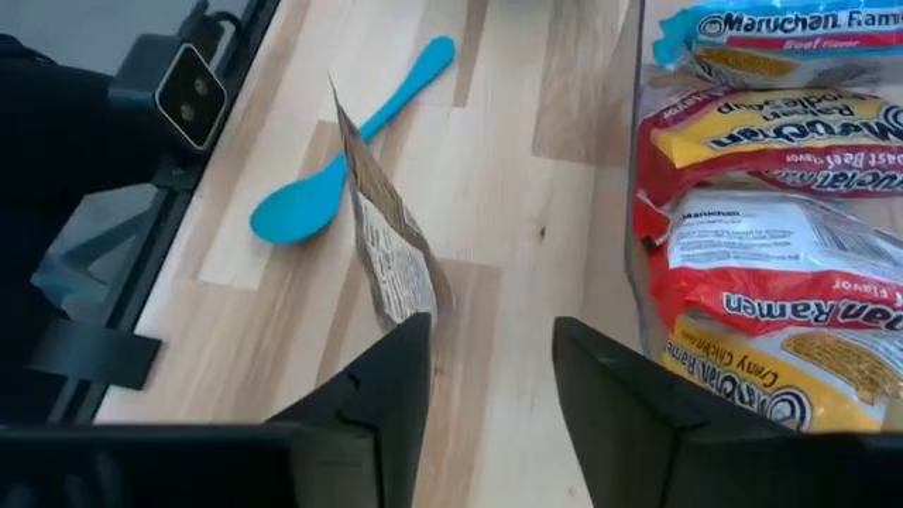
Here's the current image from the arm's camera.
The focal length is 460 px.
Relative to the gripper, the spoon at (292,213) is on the left.
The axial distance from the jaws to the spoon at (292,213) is 0.141 m.
